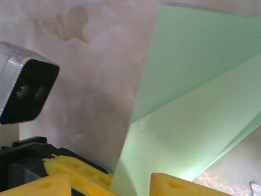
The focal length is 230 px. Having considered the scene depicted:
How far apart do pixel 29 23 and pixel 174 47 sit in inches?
6.06

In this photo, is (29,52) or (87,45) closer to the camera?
(29,52)

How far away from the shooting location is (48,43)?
19.8cm

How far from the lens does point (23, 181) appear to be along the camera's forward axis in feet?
0.40

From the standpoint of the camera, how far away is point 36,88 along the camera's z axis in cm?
13.9

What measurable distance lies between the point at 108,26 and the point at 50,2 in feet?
0.23

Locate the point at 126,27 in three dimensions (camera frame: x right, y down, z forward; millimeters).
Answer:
(-3, -45, 147)

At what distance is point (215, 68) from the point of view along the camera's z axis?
0.12 m

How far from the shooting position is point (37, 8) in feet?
0.67

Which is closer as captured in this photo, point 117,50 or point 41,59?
point 41,59

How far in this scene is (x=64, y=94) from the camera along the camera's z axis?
0.19m

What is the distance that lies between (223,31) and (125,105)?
0.07 meters

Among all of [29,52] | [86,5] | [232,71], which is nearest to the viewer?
[232,71]

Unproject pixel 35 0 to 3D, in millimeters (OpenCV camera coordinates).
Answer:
(-86, -89, 203)

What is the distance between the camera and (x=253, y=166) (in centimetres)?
11.3

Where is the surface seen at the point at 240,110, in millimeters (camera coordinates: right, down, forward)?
(51, 6, 113)

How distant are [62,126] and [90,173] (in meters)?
0.06

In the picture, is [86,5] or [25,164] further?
[86,5]

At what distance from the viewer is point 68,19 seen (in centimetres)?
17.9

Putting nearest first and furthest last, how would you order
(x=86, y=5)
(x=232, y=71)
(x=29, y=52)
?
(x=232, y=71), (x=29, y=52), (x=86, y=5)

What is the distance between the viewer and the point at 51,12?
19.1cm

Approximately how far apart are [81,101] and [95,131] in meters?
0.03

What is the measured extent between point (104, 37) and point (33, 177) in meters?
0.10
